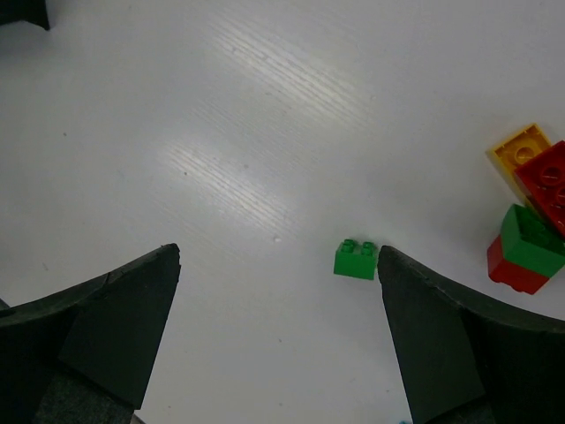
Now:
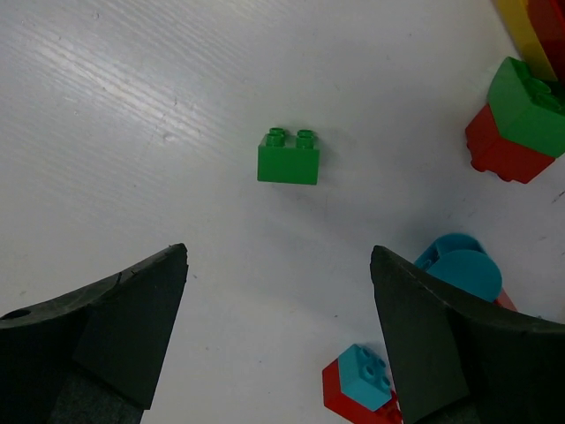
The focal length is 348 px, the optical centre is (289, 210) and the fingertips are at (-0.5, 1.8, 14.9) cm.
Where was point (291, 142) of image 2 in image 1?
[357, 250]
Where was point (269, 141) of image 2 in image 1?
[343, 248]
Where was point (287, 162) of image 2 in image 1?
[354, 263]
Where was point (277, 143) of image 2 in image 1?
[348, 250]
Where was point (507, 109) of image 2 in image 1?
[507, 241]
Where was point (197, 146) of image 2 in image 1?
[294, 246]
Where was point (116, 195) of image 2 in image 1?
[236, 273]
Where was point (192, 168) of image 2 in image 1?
[289, 260]
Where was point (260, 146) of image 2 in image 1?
[337, 251]
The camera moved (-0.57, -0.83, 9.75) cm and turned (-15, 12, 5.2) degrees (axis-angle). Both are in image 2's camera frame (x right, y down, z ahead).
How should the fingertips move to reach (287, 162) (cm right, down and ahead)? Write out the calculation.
Match in image 1: (354, 263)
Lens distortion: small
With the camera's turn undone = (354, 263) rotated by (15, -12, -5.2) degrees = (280, 168)
Disparity in x = 280 − 287 = -7 px, too small to triangulate
Depth by eye ≈ 17.9 cm
Right of the camera = (x − centre x) × depth / focal length = (287 − 289) × 17.9 / 348 = -0.1 cm
Down from the camera = (y − centre y) × depth / focal length = (162 − 210) × 17.9 / 348 = -2.5 cm
From the fingertips = (right, down, depth) − fingertips = (-0.1, -2.5, 17.9) − (-0.5, 1.8, 14.9) = (0.4, -4.3, 3.0) cm
Would closing now pinch that exact spot? no
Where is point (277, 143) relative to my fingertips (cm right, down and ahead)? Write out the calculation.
Match in image 1: (348, 250)
Lens distortion: small
With the camera's turn undone = (348, 250) rotated by (15, -12, -5.2) degrees = (274, 156)
Disparity in y = 156 − 143 = 13 px
Pixels from centre = 156 − 210 = -54 px
Depth = (focal length × move down − pixels from centre × move ahead) / disparity = (348 × (-0.83) − (-54) × 9.75) / 13 = (-288.84 − (-526.5)) / 13 = 237.66 / 13 = 18.3 cm
Right of the camera = (x − centre x) × depth / focal length = (277 − 289) × 18.3 / 348 = -0.6 cm
Down from the camera = (y − centre y) × depth / focal length = (143 − 210) × 18.3 / 348 = -3.5 cm
From the fingertips = (right, down, depth) − fingertips = (-0.6, -3.5, 18.3) − (-0.5, 1.8, 14.9) = (-0.1, -5.3, 3.4) cm
Would closing now pinch that exact spot? no
